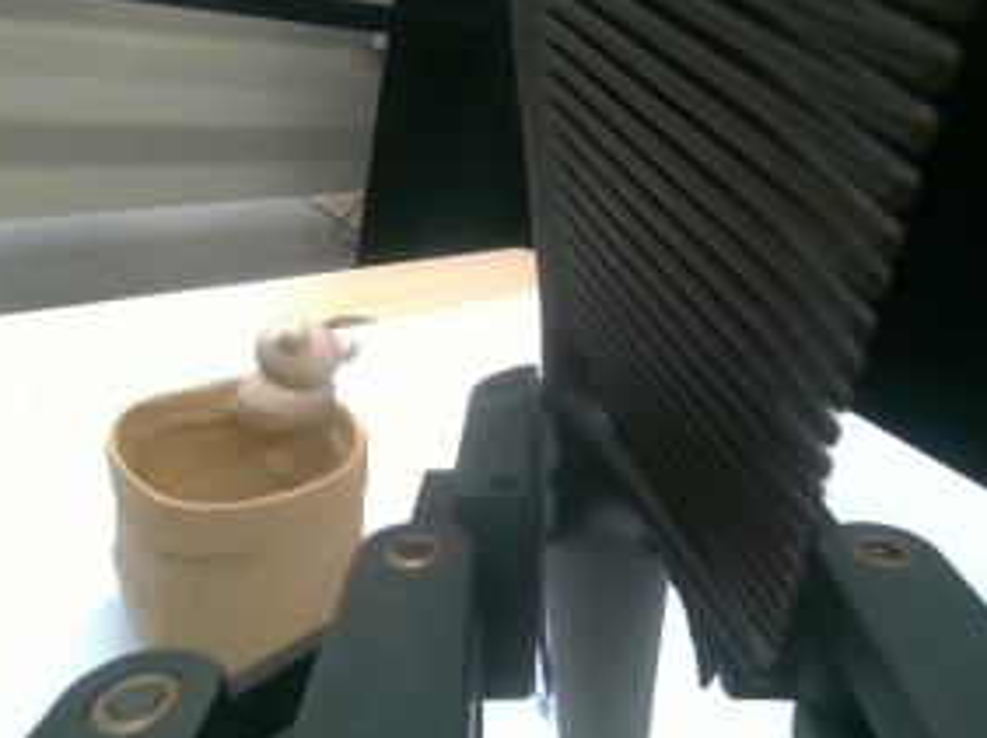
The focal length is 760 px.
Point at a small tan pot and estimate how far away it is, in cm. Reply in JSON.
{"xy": [215, 463], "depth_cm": 26.6}
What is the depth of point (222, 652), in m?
0.235
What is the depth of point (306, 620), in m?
0.251
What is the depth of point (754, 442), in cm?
6.5
